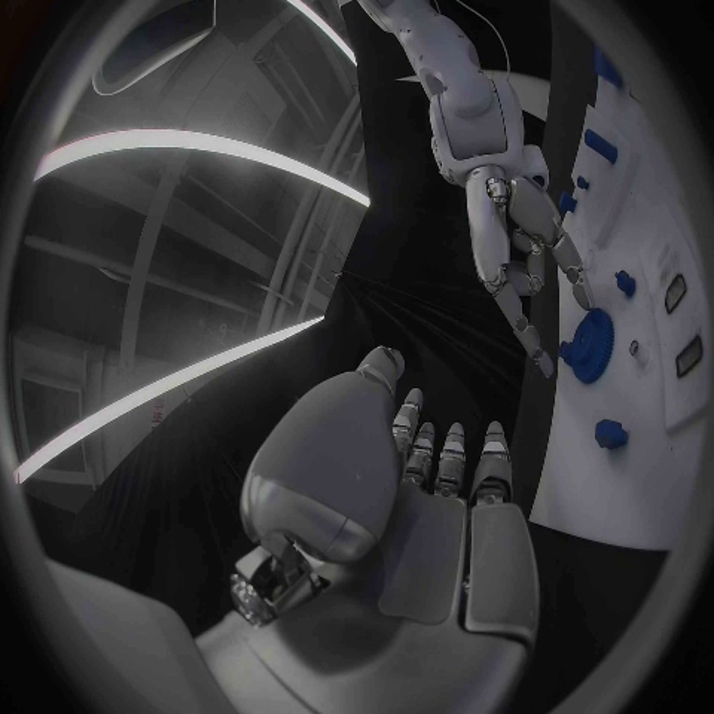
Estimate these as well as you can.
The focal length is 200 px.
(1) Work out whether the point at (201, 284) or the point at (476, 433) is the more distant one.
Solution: Farther: the point at (201, 284)
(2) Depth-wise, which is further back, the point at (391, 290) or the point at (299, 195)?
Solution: That would be the point at (299, 195).
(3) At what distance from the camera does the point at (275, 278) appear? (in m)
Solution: It's 2.40 meters away.
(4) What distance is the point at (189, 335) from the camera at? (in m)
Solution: About 1.82 meters.
